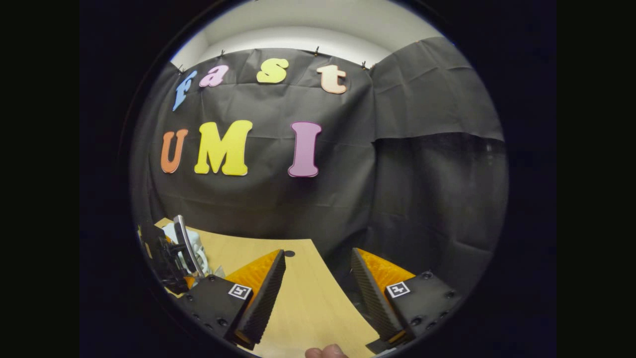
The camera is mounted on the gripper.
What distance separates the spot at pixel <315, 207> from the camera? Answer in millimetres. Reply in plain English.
The camera sees the spot at pixel <315, 207> at a depth of 921 millimetres.
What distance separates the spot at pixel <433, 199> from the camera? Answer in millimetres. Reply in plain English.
The camera sees the spot at pixel <433, 199> at a depth of 675 millimetres.
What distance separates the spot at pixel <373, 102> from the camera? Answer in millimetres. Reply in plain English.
The camera sees the spot at pixel <373, 102> at a depth of 972 millimetres.
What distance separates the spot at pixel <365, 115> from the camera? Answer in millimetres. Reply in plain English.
The camera sees the spot at pixel <365, 115> at a depth of 967 millimetres.
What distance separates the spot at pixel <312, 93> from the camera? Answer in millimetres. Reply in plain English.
The camera sees the spot at pixel <312, 93> at a depth of 816 millimetres.
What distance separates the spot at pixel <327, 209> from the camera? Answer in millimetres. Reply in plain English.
The camera sees the spot at pixel <327, 209> at a depth of 948 millimetres.
